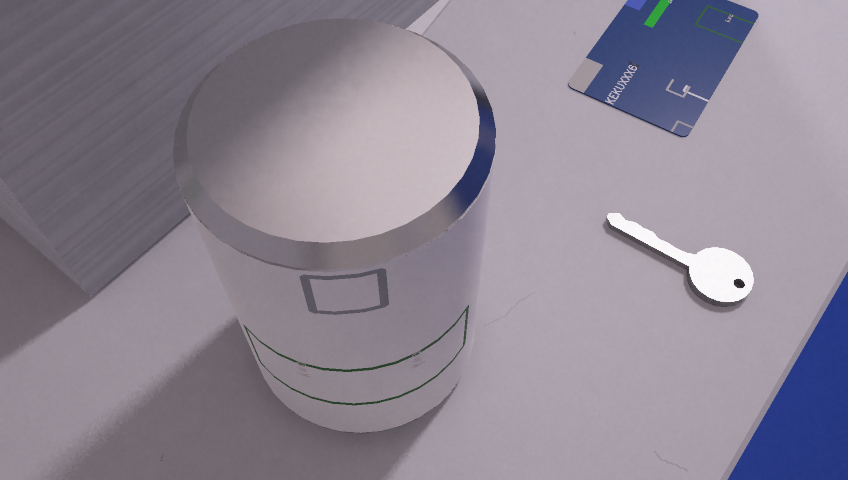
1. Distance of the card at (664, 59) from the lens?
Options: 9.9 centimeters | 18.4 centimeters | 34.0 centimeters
34.0 centimeters
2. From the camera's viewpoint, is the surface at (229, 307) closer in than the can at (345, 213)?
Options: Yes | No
No
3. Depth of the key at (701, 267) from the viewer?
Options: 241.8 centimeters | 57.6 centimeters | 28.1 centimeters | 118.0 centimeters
28.1 centimeters
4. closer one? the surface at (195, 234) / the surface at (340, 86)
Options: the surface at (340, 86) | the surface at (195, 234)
the surface at (340, 86)
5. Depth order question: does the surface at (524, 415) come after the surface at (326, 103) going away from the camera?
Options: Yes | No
Yes
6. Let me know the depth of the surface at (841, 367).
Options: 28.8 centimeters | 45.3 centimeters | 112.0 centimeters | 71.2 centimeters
112.0 centimeters
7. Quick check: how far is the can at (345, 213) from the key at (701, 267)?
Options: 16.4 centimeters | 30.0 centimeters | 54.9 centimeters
16.4 centimeters
